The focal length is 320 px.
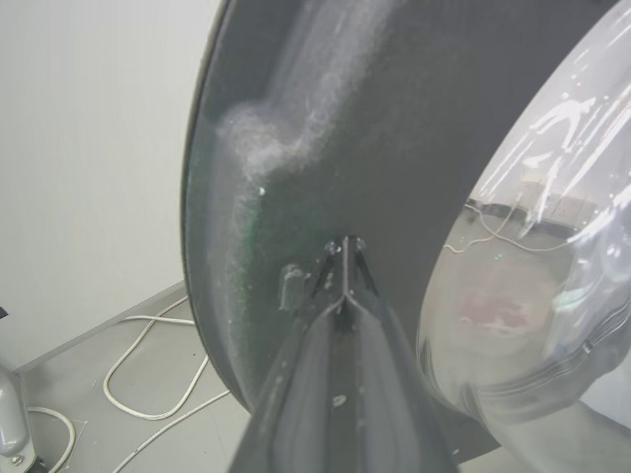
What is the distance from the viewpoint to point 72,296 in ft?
2.460

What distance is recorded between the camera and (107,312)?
822 millimetres

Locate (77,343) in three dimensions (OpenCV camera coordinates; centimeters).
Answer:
(-59.8, 27.1, 87.1)

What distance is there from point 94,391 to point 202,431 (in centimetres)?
29.1

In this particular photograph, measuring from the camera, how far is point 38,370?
2.675 ft

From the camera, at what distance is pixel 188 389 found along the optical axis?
71.2 cm

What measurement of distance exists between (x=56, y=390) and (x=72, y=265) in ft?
0.959

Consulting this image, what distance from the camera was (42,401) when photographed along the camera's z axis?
29.16 inches

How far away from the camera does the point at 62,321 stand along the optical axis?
2.516 feet

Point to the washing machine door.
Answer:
[361, 132]

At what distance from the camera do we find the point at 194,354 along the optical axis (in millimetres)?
791

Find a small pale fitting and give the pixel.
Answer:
(292, 289)

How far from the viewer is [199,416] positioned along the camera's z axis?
65.8cm

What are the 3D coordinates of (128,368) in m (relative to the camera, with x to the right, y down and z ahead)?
(-0.428, 0.303, 0.788)

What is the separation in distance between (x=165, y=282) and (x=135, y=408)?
292 millimetres
